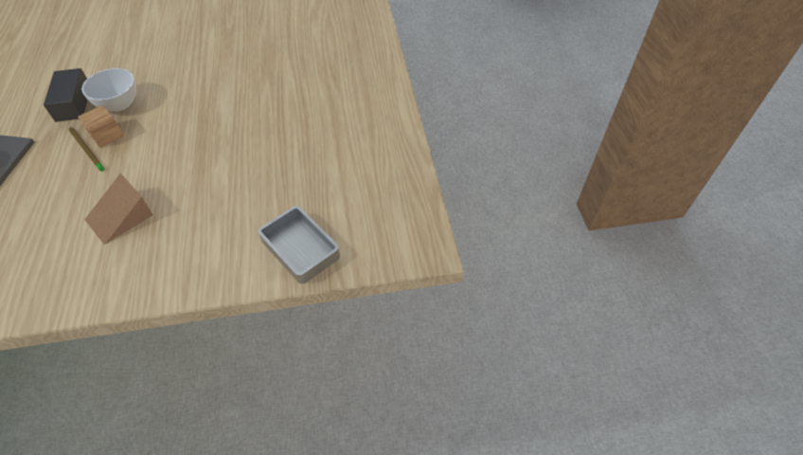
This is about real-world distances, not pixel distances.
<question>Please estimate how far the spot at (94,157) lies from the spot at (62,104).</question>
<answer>Approximately 0.13 metres.</answer>
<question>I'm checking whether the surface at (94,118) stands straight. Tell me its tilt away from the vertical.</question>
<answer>Approximately 90°.</answer>
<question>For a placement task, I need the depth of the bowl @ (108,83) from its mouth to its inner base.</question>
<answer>Approximately 0.04 metres.</answer>
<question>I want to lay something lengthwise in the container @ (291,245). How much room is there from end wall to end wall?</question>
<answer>Approximately 0.10 metres.</answer>
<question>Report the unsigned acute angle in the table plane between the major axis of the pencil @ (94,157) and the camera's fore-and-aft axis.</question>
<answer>Approximately 42°.</answer>
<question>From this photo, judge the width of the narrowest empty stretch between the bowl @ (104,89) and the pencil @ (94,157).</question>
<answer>Approximately 0.05 metres.</answer>
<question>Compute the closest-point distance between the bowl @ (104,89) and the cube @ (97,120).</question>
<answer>Approximately 0.01 metres.</answer>
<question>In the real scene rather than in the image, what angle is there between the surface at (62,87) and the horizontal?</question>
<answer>Approximately 0°.</answer>
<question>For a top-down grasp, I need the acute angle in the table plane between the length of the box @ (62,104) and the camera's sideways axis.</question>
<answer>Approximately 79°.</answer>
